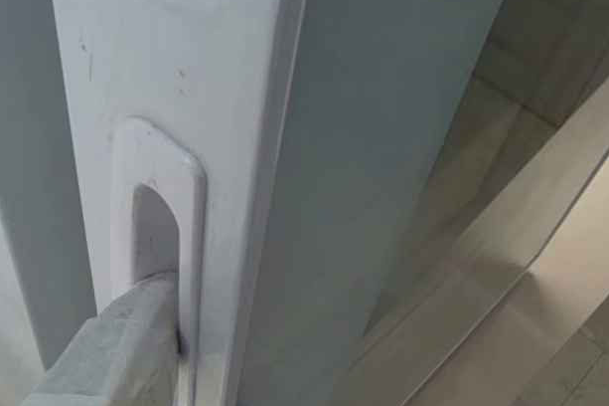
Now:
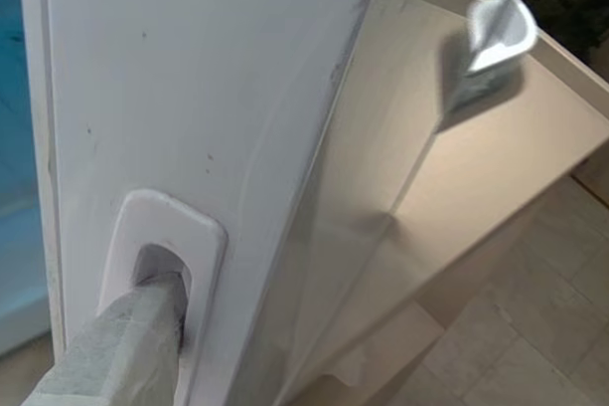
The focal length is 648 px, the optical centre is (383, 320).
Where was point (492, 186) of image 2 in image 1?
out of view
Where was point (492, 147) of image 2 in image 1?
out of view
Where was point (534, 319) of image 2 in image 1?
out of view
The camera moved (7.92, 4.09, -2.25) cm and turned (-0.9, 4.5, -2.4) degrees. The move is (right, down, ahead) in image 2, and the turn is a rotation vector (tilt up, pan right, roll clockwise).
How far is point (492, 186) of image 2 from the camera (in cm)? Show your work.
Match in image 1: out of view, so can't triangulate
Depth by eye ≈ 69.7 cm
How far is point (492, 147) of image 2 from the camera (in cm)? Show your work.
Match in image 1: out of view, so can't triangulate
Depth by eye ≈ 73.8 cm
